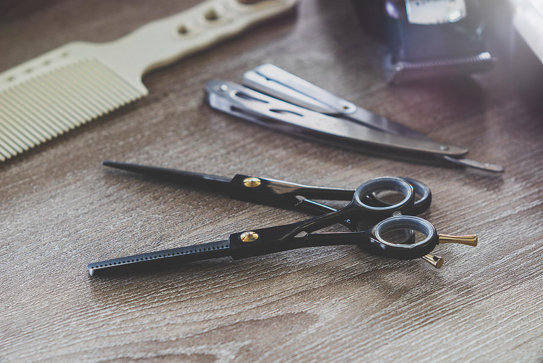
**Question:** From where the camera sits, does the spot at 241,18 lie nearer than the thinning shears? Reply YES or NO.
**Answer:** NO

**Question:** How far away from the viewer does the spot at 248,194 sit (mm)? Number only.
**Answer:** 383

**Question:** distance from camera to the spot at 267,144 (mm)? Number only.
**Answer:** 427

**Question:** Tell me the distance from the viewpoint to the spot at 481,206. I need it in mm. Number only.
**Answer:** 380

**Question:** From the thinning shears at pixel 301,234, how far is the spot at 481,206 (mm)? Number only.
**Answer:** 90

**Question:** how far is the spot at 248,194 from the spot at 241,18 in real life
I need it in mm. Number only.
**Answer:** 168

